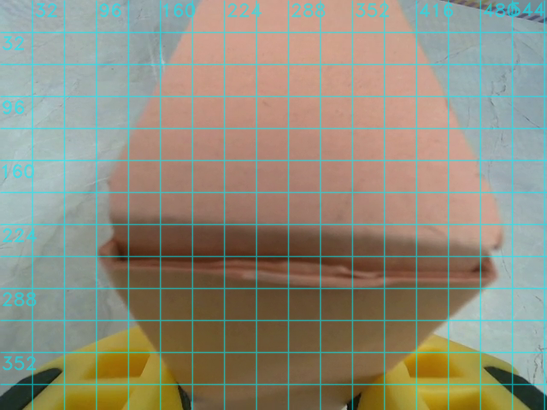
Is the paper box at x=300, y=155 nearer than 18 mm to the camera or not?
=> no
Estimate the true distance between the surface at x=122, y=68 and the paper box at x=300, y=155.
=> Somewhere around 246 mm.
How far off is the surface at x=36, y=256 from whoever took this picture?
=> I'd say 140 mm.
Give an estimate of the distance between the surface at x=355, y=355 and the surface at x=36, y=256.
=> That's roughly 142 mm.
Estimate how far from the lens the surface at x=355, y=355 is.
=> The surface at x=355, y=355 sits about 52 mm away.
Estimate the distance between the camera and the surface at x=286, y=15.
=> About 64 mm from the camera.
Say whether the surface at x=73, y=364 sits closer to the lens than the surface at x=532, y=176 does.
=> yes
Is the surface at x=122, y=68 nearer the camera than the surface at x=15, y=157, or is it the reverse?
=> The surface at x=15, y=157 is in front.
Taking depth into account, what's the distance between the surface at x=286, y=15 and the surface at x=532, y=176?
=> Close to 204 mm.
